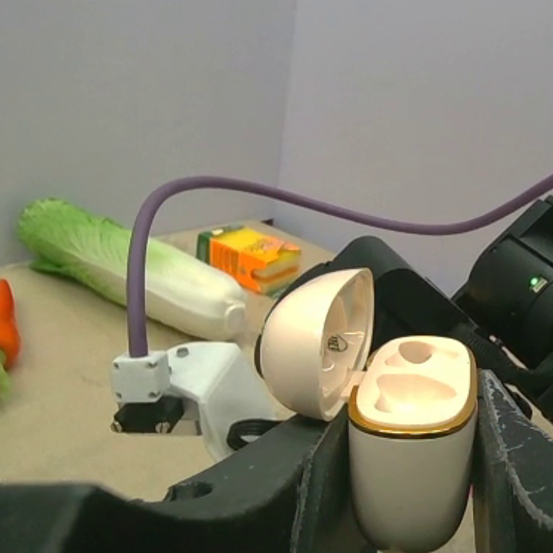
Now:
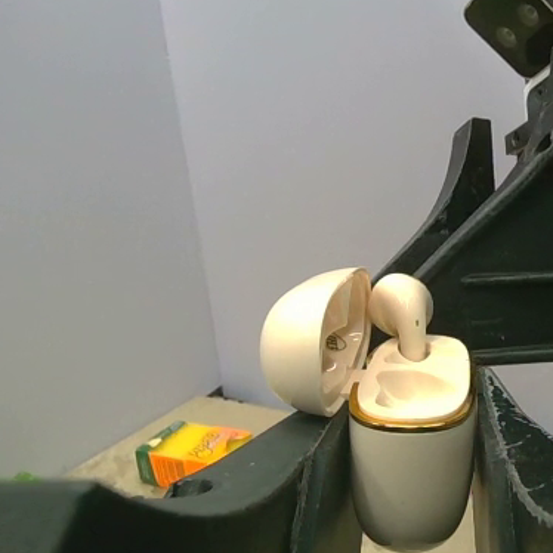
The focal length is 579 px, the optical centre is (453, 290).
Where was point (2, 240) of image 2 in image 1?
[132, 9]
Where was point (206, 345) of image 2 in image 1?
[270, 175]
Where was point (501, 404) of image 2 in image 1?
on the gripper
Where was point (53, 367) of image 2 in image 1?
[144, 142]
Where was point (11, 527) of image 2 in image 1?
on the gripper
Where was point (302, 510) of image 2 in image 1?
on the gripper
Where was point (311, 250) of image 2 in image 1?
[391, 108]
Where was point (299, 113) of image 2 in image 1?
out of view
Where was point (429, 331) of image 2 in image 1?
moved
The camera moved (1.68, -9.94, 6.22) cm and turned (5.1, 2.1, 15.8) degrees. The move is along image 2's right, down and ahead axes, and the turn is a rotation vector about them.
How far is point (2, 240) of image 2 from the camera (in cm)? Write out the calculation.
Match in image 1: (132, 9)
Lens distortion: too large to triangulate
Depth by eye ≈ 62.2 cm
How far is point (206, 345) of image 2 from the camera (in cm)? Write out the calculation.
Match in image 1: (270, 175)
Lens distortion: small
Corrected for the turn = (270, 175) rotated by (-5.1, -2.1, -15.8) degrees = (231, 283)
Parallax in y = 283 - 345 = -62 px
Pixels from centre = 283 - 290 = -7 px
Depth = (focal length · move down - pixels from centre · move ahead) / parallax = (579 · (-9.94) - (-7) · 6.22) / (-62) = (-5755.26 - (-43.54)) / (-62) = -5711.72 / (-62) = 92.1 cm
